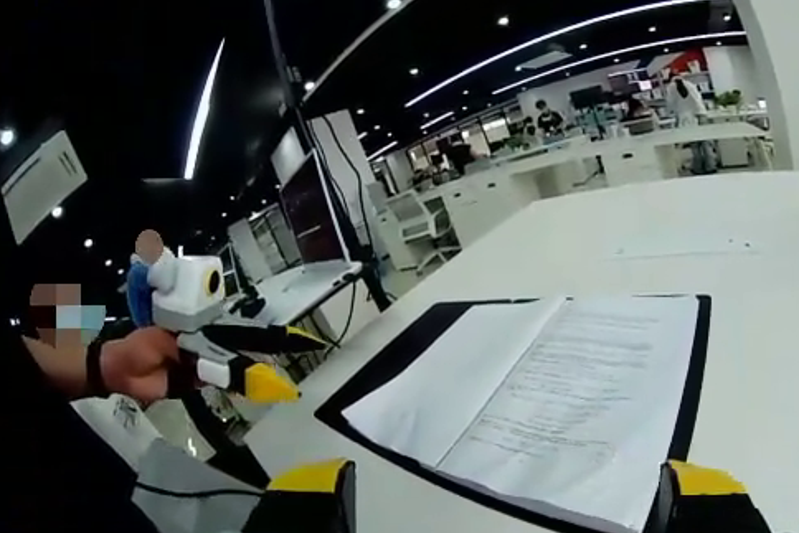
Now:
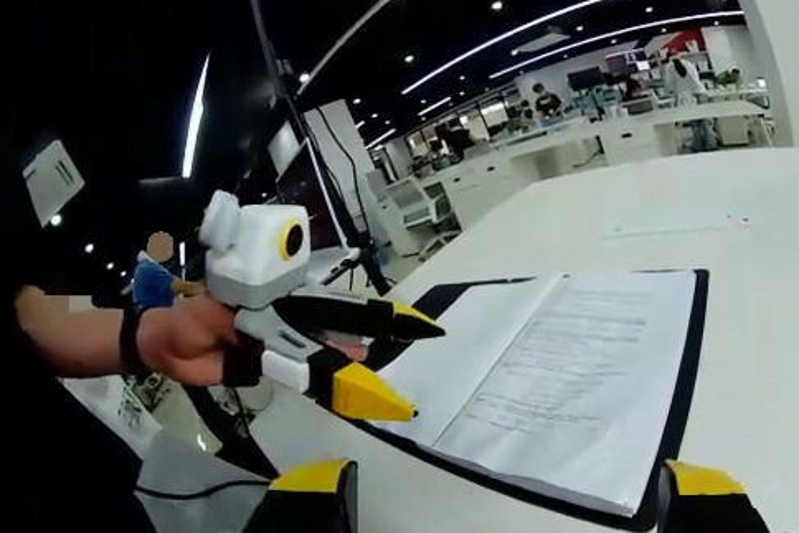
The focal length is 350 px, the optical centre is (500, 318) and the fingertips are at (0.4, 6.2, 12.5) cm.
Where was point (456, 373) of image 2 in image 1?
[459, 394]
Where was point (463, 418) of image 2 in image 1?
[467, 440]
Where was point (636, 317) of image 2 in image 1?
[641, 342]
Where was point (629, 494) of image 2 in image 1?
[634, 517]
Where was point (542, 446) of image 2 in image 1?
[547, 469]
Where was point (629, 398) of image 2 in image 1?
[635, 424]
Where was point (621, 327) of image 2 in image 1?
[626, 352]
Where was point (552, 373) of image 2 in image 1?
[557, 397]
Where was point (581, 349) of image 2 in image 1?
[587, 372]
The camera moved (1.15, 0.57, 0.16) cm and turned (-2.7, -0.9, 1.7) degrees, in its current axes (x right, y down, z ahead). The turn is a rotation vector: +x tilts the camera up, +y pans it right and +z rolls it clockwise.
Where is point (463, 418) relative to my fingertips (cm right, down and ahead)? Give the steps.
In image 1: (467, 440)
Lens distortion: small
Corrected for the turn = (467, 440) rotated by (2.7, 0.9, -1.7) degrees = (476, 422)
Shift in x = 476 - 463 = 13 px
Pixels from centre = 476 - 500 = -24 px
Depth = (focal length * move right - pixels from centre * move ahead) / shift = (350 * 1.15 - (-24) * 0.16) / 13 = (402.5 - (-3.84)) / 13 = 406.34 / 13 = 31.3 cm
Right of the camera: about -3.5 cm
Down from the camera: about 9.2 cm
From the fingertips = (right, down, depth) - fingertips = (-3.5, 9.2, 31.3) - (0.4, 6.2, 12.5) = (-3.9, 3.0, 18.8) cm
Between the fingers? no
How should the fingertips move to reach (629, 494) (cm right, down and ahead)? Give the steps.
In image 1: (634, 517)
Lens distortion: too large to triangulate
Depth: about 19.3 cm
Right of the camera: about 8.3 cm
Down from the camera: about 11.3 cm
From the fingertips = (right, down, depth) - fingertips = (8.3, 11.3, 19.3) - (0.4, 6.2, 12.5) = (7.9, 5.1, 6.8) cm
Between the fingers? no
